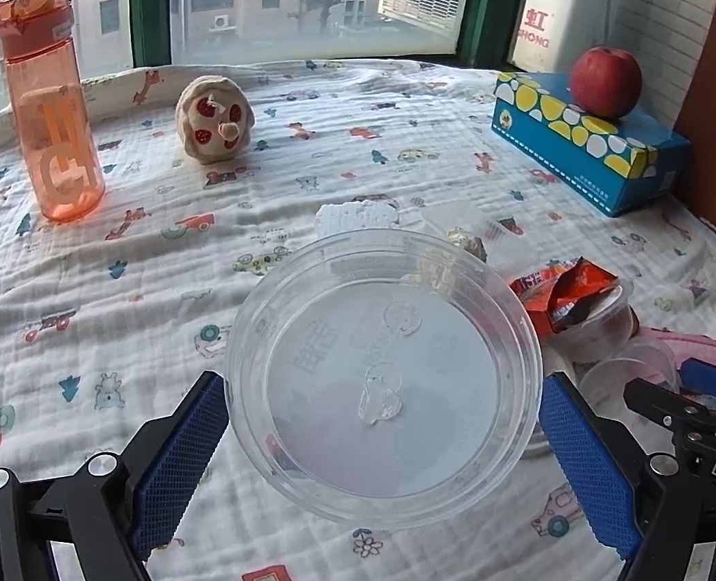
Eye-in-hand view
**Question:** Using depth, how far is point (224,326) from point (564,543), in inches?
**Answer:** Around 9 in, point to point.

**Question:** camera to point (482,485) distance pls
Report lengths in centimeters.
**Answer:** 12 cm.

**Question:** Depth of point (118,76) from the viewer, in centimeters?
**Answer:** 44 cm.

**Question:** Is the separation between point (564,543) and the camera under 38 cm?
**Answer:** Yes.

